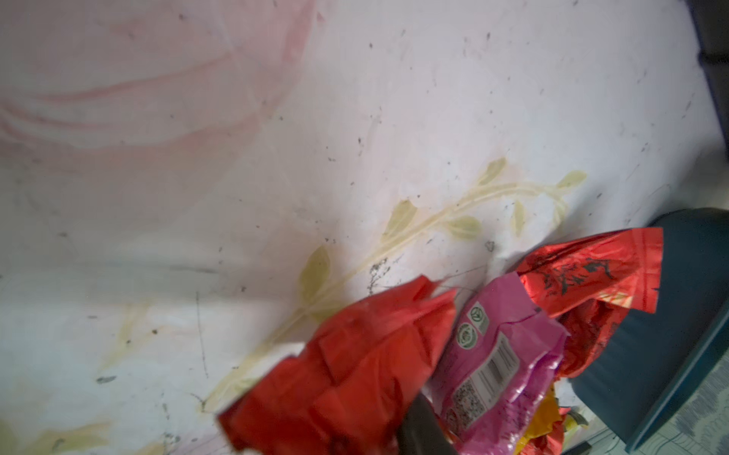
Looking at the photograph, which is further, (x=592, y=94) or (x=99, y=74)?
(x=592, y=94)

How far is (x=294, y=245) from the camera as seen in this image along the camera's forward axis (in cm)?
10.2

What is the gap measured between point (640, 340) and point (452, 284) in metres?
0.228

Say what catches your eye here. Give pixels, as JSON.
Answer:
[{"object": "red tea bag", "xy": [355, 375]}]

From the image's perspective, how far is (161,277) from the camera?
0.285ft

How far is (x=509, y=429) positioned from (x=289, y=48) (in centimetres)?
16.7

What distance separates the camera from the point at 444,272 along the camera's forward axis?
0.479 feet

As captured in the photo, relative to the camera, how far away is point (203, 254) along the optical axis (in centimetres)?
9.0

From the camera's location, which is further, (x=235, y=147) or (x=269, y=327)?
(x=269, y=327)

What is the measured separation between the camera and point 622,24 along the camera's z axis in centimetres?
13.2

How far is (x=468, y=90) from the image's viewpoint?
109 mm

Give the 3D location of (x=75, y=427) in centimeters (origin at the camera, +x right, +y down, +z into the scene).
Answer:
(-10.4, 7.1, 9.4)

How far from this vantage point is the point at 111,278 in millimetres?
81

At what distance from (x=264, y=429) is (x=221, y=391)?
61 millimetres

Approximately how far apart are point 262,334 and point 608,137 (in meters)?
0.231

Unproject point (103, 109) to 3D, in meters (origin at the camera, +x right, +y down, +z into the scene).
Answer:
(-0.067, -0.028, 0.067)

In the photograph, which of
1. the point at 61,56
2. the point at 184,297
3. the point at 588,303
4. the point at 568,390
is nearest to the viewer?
the point at 61,56

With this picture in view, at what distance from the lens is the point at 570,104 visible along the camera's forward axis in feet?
0.453
